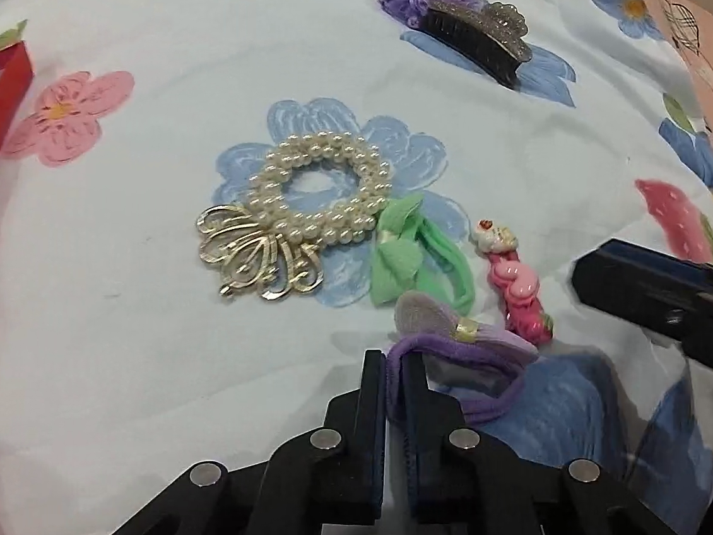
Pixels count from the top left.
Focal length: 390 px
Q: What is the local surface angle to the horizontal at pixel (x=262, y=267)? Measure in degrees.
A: Around 5 degrees
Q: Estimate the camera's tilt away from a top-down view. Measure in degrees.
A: Around 30 degrees
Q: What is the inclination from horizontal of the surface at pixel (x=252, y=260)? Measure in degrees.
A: Around 5 degrees
